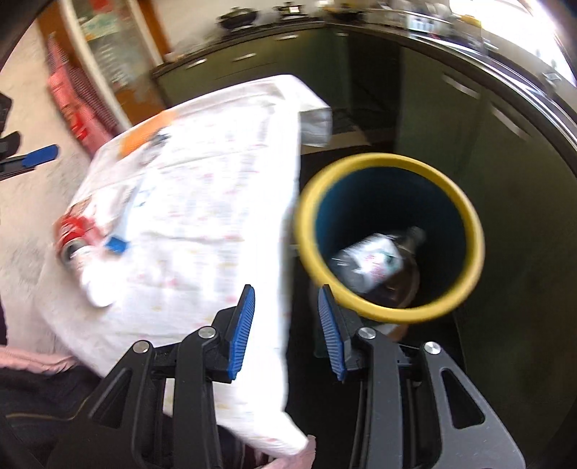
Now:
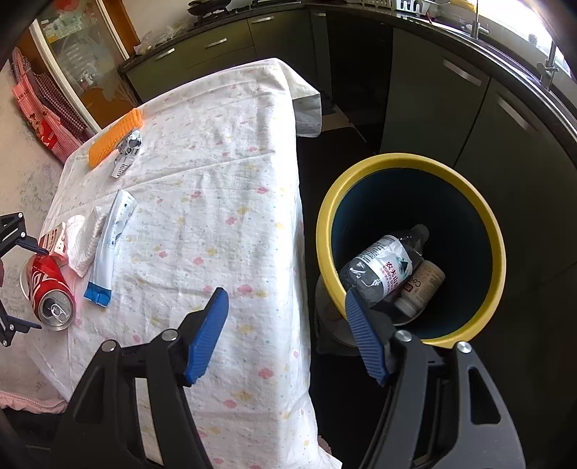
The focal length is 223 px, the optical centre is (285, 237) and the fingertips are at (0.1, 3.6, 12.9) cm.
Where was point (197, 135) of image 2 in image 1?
[215, 134]
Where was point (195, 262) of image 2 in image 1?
[199, 219]
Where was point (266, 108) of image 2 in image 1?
[273, 115]
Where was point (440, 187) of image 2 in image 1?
[425, 186]
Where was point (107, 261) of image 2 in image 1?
[129, 219]
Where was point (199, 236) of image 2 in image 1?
[205, 202]
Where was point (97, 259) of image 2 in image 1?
[122, 219]
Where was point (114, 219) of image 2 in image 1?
[139, 190]
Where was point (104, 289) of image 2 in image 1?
[123, 241]
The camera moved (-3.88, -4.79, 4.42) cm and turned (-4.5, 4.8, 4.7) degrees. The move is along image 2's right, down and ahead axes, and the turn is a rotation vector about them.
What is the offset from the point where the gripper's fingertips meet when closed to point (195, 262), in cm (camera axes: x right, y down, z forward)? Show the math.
Same point in image 1: (199, 219)
Lens distortion: small
Corrected for the turn = (199, 219) rotated by (4.5, -4.8, -4.7) degrees = (174, 208)
Shift in y = 208 - 262 = -54 px
Pixels from centre = 208 - 237 = -29 px
Depth = (focal length * move down - pixels from centre * move ahead) / shift = (223 * (-4.79) - (-29) * 4.42) / (-54) = (-1068.17 - (-128.18)) / (-54) = -939.99 / (-54) = 17.4 cm
Right of the camera ≈ -7.5 cm
Down from the camera ≈ 2.1 cm
Offset = (right, down, depth) - fingertips = (-7.5, 2.1, 17.4) - (0.1, 3.6, 12.9) = (-7.6, -1.5, 4.5) cm
Between the fingers? no
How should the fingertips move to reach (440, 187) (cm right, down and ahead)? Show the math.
Same point in image 1: (425, 186)
Lens distortion: too large to triangulate
Depth by eye ≈ 23.7 cm
Right of the camera ≈ 20.5 cm
Down from the camera ≈ -6.6 cm
Offset = (right, down, depth) - fingertips = (20.5, -6.6, 23.7) - (0.1, 3.6, 12.9) = (20.4, -10.2, 10.8) cm
Between the fingers? no
